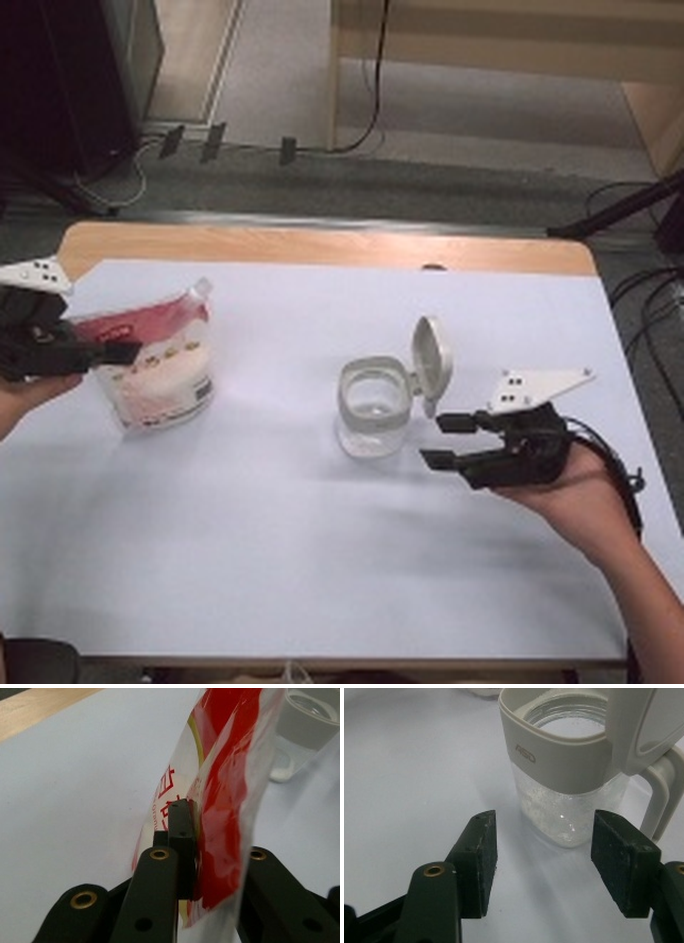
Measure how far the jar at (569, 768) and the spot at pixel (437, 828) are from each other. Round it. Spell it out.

Fourteen centimetres.

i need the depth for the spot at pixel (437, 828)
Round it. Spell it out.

Twenty-two centimetres.

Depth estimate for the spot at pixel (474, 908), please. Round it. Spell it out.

Seven centimetres.

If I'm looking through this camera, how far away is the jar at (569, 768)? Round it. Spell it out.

Twelve centimetres.

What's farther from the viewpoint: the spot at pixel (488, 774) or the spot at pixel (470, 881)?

The spot at pixel (488, 774).

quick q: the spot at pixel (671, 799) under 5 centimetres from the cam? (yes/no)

No.

